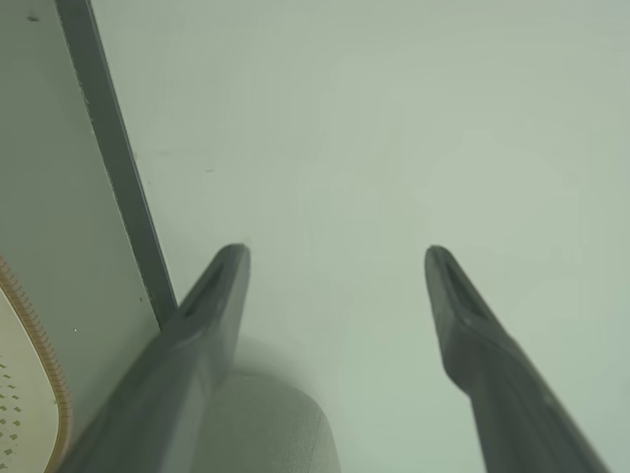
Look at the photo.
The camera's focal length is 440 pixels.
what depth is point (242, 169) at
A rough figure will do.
About 0.64 metres

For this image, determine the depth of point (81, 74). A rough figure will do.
About 0.61 metres

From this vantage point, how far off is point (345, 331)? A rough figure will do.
About 0.73 metres

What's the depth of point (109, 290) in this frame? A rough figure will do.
About 0.71 metres

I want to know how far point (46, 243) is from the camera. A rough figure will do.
About 0.60 metres

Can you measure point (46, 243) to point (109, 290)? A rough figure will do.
About 0.14 metres

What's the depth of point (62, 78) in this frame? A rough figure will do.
About 0.63 metres

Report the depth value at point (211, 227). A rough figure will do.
About 0.69 metres

